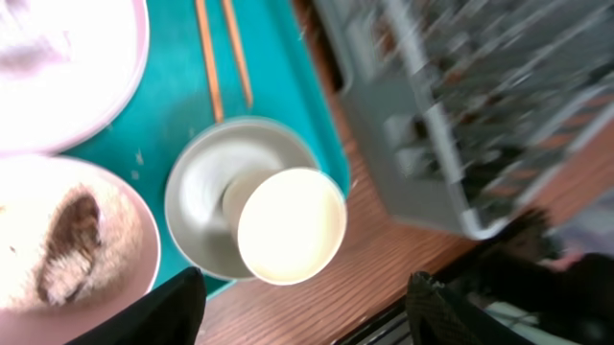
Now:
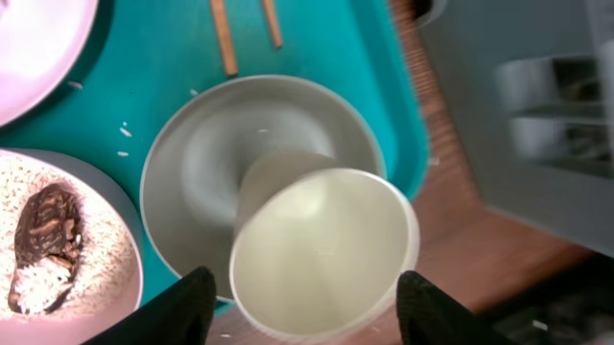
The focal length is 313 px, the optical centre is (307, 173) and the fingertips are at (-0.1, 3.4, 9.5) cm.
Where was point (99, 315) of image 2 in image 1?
[106, 305]
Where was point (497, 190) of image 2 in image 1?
[395, 202]
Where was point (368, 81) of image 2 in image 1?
[308, 129]
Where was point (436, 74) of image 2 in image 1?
[350, 126]
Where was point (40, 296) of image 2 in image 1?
[65, 285]
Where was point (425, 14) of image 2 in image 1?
[341, 89]
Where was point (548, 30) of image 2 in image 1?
[404, 100]
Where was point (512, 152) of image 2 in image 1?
[399, 174]
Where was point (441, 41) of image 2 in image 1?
[352, 106]
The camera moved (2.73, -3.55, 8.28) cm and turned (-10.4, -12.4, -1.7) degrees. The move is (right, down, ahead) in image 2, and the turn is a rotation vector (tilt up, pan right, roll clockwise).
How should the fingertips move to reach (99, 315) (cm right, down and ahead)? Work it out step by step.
Same point in image 1: (106, 305)
Lens distortion: small
Corrected for the turn = (106, 305) rotated by (10.4, 12.4, 1.7) degrees = (196, 228)
Parallax in x = 196 − 99 = 97 px
Pixels from centre = 196 − 307 = -111 px
Depth = (focal length × move right − pixels from centre × move ahead) ÷ parallax = (313 × 2.73 − (-111) × 8.28) ÷ 97 = (854.49 − (-919.08)) ÷ 97 = 1773.57 ÷ 97 = 18.3 cm
Right of the camera ≈ -12.4 cm
Down from the camera ≈ 8.4 cm
From the fingertips = (right, down, depth) − fingertips = (-12.4, 8.4, 18.3) − (-0.1, 3.4, 9.5) = (-12.3, 5.0, 8.8) cm
Would closing now pinch that exact spot? no
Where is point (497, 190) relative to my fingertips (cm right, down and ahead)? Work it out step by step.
Same point in image 1: (395, 202)
Lens distortion: small
Corrected for the turn = (395, 202) rotated by (10.4, 12.4, 1.7) degrees = (474, 149)
Parallax in y = 149 − 190 = -41 px
Pixels from centre = 149 − 173 = -24 px
Depth = (focal length × move down − pixels from centre × move ahead) ÷ parallax = (313 × (-3.55) − (-24) × 8.28) ÷ (-41) = (-1111.15 − (-198.72)) ÷ (-41) = -912.43 ÷ (-41) = 22.3 cm
Right of the camera = (x − centre x) × depth ÷ focal length = (497 − 307) × 22.3 ÷ 313 = 13.5 cm
Down from the camera = (y − centre y) × depth ÷ focal length = (190 − 173) × 22.3 ÷ 313 = 1.2 cm
From the fingertips = (right, down, depth) − fingertips = (13.5, 1.2, 22.3) − (-0.1, 3.4, 9.5) = (13.6, -2.2, 12.8) cm
Would closing now pinch that exact spot? no
